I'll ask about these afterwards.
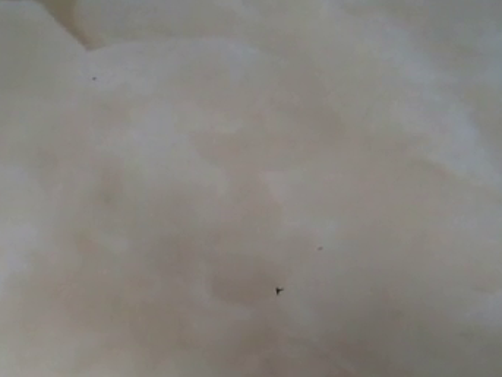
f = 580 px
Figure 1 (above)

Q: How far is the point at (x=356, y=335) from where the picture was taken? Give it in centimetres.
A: The point at (x=356, y=335) has a depth from the camera of 9.7 centimeters.
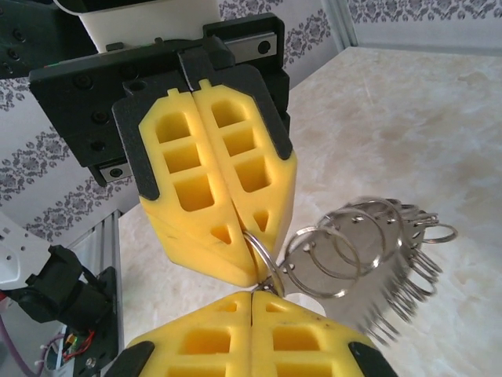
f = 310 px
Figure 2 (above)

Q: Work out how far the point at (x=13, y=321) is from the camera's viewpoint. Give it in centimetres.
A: Seen from the camera, the point at (x=13, y=321) lies at a depth of 61.1 centimeters.
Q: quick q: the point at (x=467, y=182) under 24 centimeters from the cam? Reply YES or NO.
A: NO
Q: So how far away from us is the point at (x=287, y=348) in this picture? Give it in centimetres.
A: The point at (x=287, y=348) is at a depth of 7.3 centimeters.
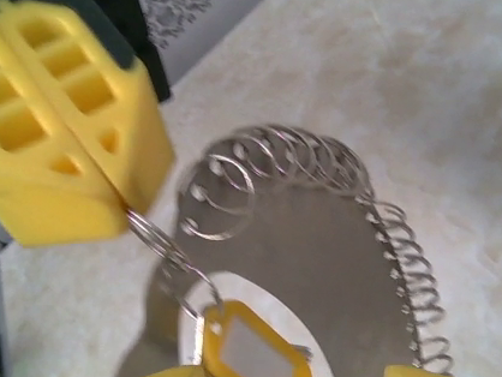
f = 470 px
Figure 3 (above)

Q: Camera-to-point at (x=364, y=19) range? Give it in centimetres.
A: The point at (x=364, y=19) sits 54.2 centimeters from the camera.
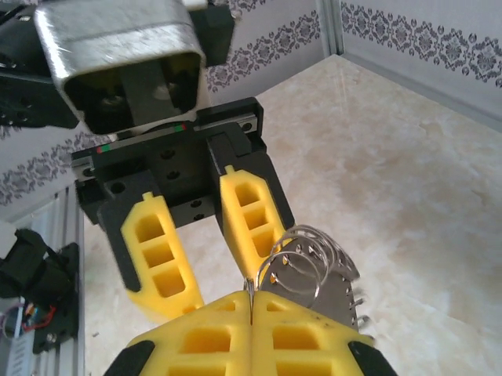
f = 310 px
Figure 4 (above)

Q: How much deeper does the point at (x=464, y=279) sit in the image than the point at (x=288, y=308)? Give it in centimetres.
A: Relative to the point at (x=288, y=308), the point at (x=464, y=279) is further back by 27.4 centimeters.
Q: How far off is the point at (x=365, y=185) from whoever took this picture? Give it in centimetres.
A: From the lens, the point at (x=365, y=185) is about 48.3 centimeters away.
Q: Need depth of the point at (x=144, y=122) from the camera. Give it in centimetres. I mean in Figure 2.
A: The z-distance from the camera to the point at (x=144, y=122) is 10.1 centimeters.
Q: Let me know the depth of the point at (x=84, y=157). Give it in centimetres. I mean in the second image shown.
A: Along the camera's viewing axis, the point at (x=84, y=157) is 13.1 centimeters out.
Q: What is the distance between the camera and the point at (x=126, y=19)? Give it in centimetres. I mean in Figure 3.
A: Relative to the camera, the point at (x=126, y=19) sits at a depth of 18.0 centimeters.
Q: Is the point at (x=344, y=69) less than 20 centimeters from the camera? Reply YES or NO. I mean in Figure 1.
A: YES
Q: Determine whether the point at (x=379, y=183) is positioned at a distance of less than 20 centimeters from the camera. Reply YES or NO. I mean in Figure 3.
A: NO
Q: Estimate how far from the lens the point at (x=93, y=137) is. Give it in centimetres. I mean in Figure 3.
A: The camera is separated from the point at (x=93, y=137) by 11.4 centimeters.
